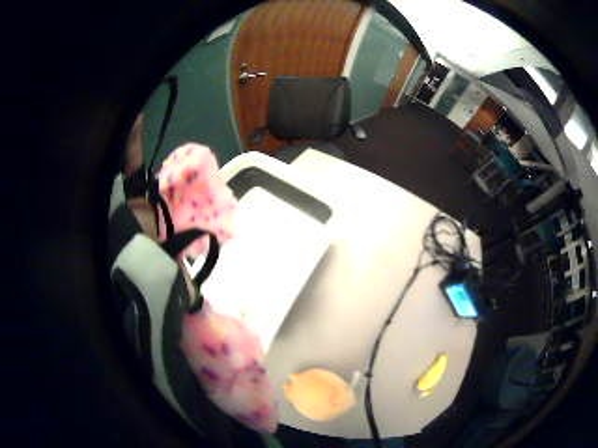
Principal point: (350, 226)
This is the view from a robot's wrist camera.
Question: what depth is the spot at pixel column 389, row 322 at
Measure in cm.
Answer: Approximately 26.0cm.

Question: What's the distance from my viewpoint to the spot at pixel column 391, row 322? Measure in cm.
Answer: Approximately 27.9cm.

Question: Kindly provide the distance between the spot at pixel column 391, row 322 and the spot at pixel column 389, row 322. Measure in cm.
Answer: Approximately 2.6cm.

